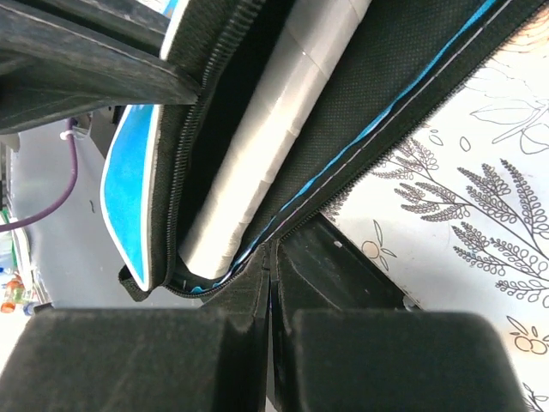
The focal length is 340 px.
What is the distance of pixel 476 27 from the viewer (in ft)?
0.369

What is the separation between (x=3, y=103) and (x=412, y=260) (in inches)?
6.14

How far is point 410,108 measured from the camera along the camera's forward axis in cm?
13.1

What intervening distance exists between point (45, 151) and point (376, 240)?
523mm

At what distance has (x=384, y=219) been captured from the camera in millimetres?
146

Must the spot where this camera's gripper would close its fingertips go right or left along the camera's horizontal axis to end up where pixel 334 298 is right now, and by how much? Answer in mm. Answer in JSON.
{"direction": "right", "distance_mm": 32}

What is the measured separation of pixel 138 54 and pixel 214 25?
0.81 inches

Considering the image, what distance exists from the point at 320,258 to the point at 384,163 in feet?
0.196

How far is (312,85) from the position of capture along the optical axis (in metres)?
0.140

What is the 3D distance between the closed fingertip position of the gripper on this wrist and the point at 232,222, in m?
0.030

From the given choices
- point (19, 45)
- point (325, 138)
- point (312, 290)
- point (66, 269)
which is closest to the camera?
point (19, 45)

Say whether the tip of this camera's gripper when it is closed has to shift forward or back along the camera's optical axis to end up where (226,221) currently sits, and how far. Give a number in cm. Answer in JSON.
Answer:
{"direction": "forward", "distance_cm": 1.9}

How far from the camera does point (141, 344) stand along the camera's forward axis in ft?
0.105

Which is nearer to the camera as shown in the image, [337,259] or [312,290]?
[312,290]

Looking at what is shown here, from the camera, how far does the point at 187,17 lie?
0.069 meters

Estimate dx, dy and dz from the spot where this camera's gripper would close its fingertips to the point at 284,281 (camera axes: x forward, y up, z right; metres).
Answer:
(-0.050, -0.002, 0.004)

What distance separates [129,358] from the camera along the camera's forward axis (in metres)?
0.031

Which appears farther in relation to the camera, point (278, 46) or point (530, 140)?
point (278, 46)

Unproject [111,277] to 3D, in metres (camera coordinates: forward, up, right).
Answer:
(0.372, -0.075, -0.182)

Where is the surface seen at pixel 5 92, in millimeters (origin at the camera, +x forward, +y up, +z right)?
(102, 36, -83)

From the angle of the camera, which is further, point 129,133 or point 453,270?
point 129,133

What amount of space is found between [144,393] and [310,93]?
13.3 cm

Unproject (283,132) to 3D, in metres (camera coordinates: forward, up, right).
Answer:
(0.148, 0.034, 0.004)

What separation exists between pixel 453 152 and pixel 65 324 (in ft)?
0.426

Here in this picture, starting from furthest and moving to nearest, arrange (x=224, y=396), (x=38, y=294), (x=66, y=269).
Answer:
1. (x=38, y=294)
2. (x=66, y=269)
3. (x=224, y=396)

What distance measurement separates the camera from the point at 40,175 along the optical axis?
1.720 ft

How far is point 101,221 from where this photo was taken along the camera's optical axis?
0.369m
